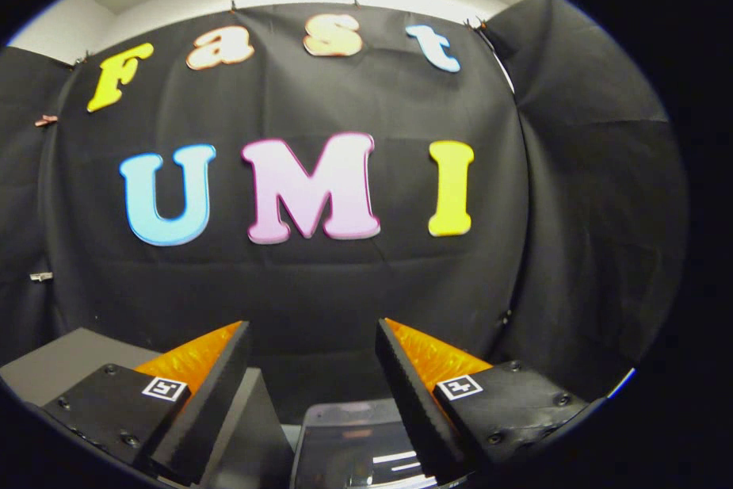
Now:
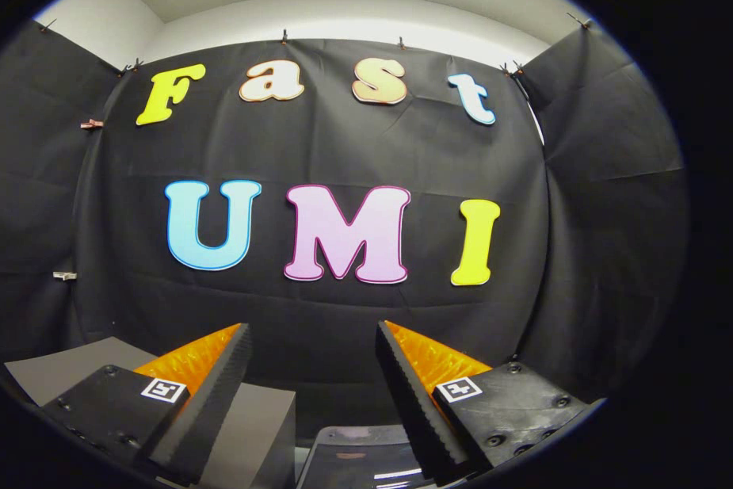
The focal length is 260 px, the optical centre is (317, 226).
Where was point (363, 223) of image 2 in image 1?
[325, 173]
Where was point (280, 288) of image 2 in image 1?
[247, 254]
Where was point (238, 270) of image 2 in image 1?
[201, 240]
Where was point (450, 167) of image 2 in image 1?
[414, 112]
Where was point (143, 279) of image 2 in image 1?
[111, 264]
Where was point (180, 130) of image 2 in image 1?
[130, 108]
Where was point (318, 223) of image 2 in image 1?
[278, 179]
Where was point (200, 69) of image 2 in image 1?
[147, 48]
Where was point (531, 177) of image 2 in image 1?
[503, 121]
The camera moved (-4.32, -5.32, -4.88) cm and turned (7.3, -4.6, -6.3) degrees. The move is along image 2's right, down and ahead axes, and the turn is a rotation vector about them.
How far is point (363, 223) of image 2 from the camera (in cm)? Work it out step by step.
In image 1: (325, 173)
Lens distortion: too large to triangulate
Depth ≈ 75.4 cm
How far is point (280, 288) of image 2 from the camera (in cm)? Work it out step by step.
In image 1: (247, 254)
Lens distortion: too large to triangulate
Depth ≈ 75.8 cm
